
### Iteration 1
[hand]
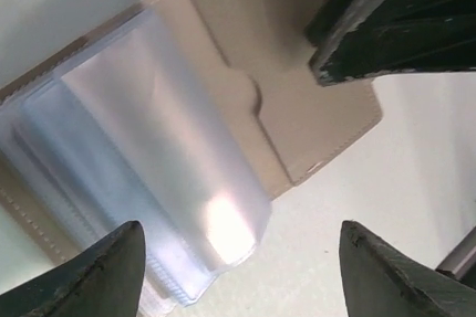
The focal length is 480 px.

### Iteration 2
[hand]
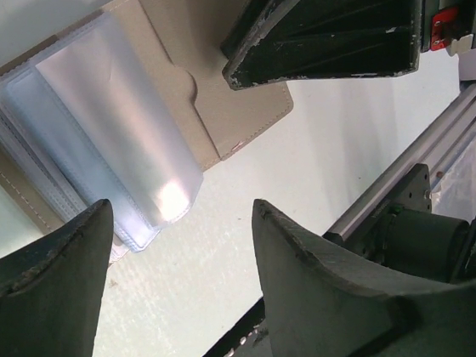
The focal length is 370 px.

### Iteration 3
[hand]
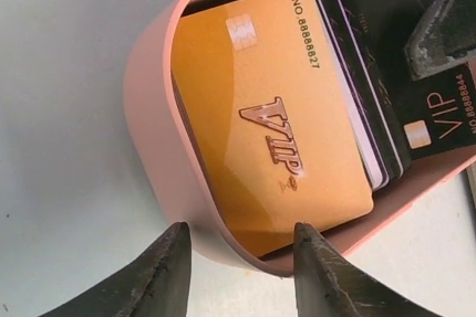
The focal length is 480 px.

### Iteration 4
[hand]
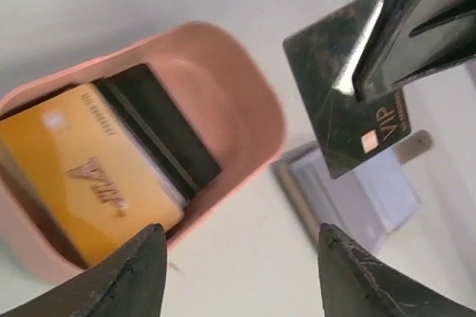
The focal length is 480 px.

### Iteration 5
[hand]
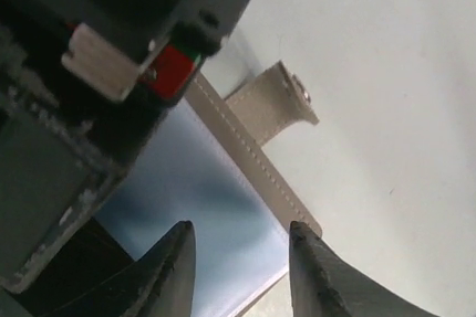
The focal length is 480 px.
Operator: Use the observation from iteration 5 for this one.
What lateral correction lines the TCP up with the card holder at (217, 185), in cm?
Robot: left 0.8 cm
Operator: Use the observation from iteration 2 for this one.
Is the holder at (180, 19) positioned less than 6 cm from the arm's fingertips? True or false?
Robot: false
